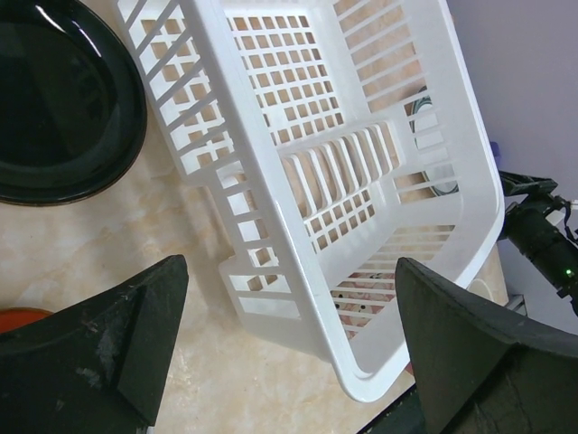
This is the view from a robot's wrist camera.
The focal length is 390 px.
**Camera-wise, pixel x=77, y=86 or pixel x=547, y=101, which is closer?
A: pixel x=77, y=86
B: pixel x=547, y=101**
A: pixel x=77, y=86

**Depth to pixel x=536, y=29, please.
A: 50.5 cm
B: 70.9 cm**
B: 70.9 cm

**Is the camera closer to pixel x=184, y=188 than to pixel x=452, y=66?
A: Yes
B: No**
A: Yes

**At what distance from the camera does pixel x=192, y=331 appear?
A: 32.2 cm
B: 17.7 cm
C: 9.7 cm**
A: 32.2 cm

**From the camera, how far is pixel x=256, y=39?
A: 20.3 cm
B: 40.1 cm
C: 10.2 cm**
B: 40.1 cm

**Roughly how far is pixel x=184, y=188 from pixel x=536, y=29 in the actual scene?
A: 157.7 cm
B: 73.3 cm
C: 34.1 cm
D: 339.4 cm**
B: 73.3 cm

